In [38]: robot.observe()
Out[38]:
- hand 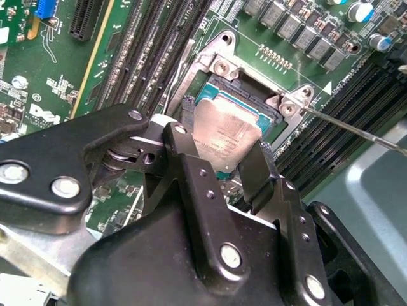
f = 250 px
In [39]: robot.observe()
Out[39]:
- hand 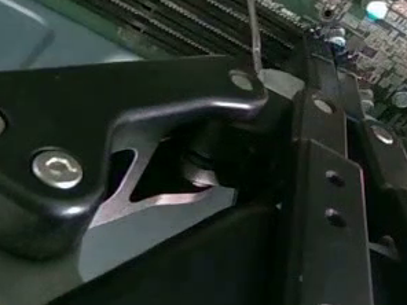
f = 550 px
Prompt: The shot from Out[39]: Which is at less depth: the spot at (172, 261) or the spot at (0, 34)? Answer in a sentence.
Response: The spot at (172, 261) is nearer.

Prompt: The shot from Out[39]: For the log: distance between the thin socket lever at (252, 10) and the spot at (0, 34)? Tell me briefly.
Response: About 9.1 centimeters.

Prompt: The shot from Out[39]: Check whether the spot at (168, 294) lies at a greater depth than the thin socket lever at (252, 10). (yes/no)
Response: no

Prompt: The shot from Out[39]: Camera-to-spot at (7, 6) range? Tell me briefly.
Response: Somewhere near 21.4 centimeters.

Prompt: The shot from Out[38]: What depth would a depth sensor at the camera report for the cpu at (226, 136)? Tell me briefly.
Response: 15.0 centimeters.

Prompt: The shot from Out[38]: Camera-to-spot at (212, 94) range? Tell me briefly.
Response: Roughly 14.0 centimeters from the viewpoint.

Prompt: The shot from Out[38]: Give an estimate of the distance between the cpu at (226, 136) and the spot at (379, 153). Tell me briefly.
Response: approx 10.4 centimeters

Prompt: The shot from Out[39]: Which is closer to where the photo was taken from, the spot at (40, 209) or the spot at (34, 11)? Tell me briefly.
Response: the spot at (40, 209)

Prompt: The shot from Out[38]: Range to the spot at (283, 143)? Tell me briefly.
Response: Around 16.7 centimeters.

